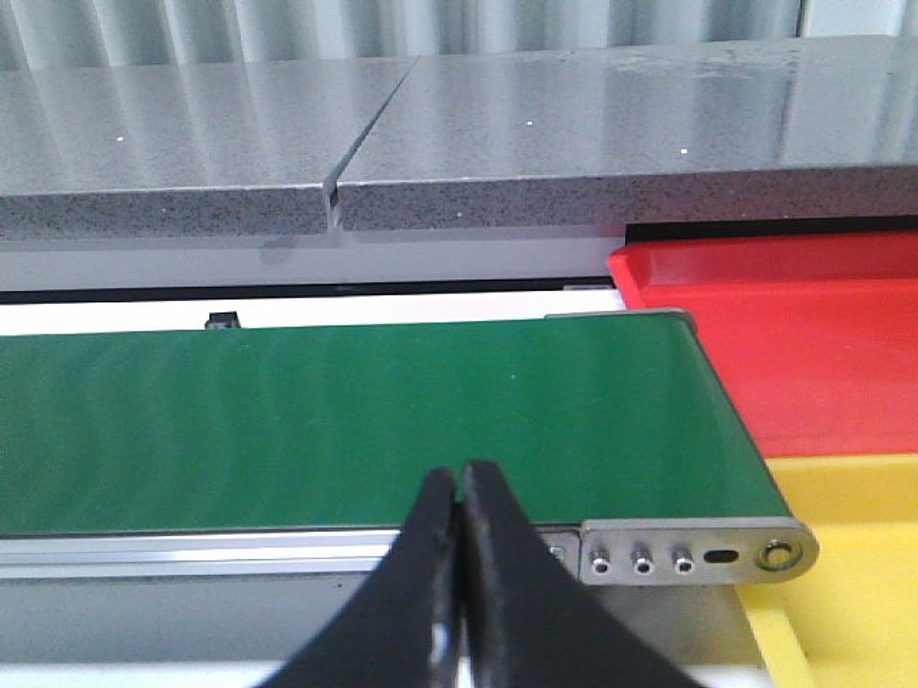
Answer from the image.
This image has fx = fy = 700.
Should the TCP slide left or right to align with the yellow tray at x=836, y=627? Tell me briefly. Right, I think.
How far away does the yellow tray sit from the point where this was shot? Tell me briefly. 286 mm.
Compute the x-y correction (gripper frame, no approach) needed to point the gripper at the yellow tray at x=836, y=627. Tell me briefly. You'd move 150 mm to the right and 142 mm down.
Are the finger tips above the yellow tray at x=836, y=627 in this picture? Yes.
